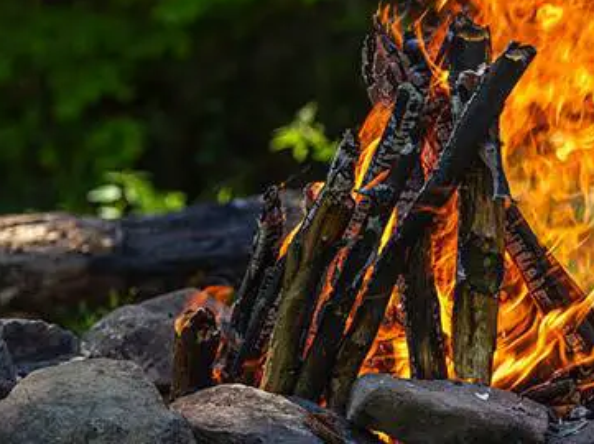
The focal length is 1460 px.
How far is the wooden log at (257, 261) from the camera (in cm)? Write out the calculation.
Opposite edges: (282, 189), (241, 336)
Real size ≈ 41.0 cm
Apparent size = √((282 − 241)² + (336 − 189)²) = 153 px
Depth = focal length × real size / apparent size = 1460 × 41.0 / 153 = 391.2 cm
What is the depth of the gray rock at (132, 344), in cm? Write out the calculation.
Opposite edges: (81, 348), (173, 348)
Real size ≈ 27.0 cm
Apparent size = 173 − 81 = 92 px
Depth = focal length × real size / apparent size = 1460 × 27.0 / 92 = 428.5 cm
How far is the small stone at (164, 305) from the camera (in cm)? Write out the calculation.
Opposite edges: (136, 307), (195, 288)
Real size ≈ 19.5 cm
Apparent size = √((195 − 136)² + (307 − 288)²) = 62 px
Depth = focal length × real size / apparent size = 1460 × 19.5 / 62 = 459.2 cm
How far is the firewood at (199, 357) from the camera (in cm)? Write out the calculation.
Opposite edges: (201, 306), (191, 393)
Real size ≈ 22.6 cm
Apparent size = √((201 − 191)² + (393 − 306)²) = 88 px
Depth = focal length × real size / apparent size = 1460 × 22.6 / 88 = 375.0 cm
